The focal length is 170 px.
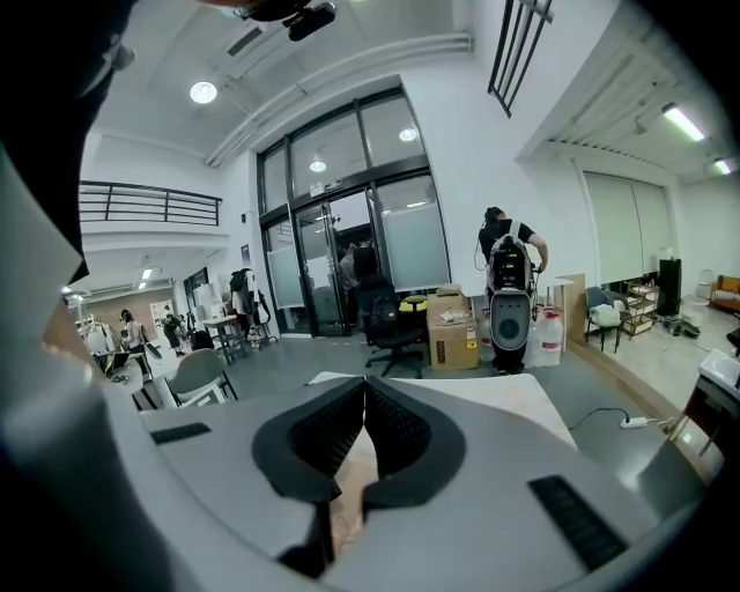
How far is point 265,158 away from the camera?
3.018 meters

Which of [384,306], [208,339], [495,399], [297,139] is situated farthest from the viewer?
[297,139]

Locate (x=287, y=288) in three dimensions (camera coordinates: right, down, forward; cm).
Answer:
(-160.5, -8.0, 323.9)

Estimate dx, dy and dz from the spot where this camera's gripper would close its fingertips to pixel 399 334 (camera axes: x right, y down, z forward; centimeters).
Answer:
(30.1, 35.6, 154.0)

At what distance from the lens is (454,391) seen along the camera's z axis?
39.8 cm

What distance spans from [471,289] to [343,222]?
2115 millimetres

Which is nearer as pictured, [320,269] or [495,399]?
[495,399]

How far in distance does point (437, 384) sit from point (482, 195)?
234.5 cm

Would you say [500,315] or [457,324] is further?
[457,324]

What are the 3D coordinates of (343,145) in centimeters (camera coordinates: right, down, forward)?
(-43.2, -254.1, 246.2)

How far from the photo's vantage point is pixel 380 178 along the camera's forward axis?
91.69 inches

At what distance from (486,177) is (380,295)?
6.641ft

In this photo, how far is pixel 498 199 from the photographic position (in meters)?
1.729

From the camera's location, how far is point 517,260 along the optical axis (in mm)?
1053

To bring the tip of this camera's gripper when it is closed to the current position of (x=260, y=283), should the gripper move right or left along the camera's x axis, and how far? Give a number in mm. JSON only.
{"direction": "left", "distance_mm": 2125}

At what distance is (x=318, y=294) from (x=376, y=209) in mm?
1715

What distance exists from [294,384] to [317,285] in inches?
67.96

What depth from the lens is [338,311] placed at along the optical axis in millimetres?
2945

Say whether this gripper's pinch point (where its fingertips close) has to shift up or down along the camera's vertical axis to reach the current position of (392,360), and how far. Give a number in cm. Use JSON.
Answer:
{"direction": "down", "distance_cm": 65.7}

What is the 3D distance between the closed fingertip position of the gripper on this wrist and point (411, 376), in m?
1.687

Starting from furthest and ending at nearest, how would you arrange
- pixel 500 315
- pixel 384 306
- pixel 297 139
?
pixel 297 139 → pixel 384 306 → pixel 500 315

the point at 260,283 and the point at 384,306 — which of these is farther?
the point at 260,283

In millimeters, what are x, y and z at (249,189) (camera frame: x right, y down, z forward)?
(-2467, -2133, 2862)

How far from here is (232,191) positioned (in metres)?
3.003

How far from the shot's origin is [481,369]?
55.65 inches

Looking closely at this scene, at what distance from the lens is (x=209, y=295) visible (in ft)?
10.695

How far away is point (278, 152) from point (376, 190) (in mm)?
2560
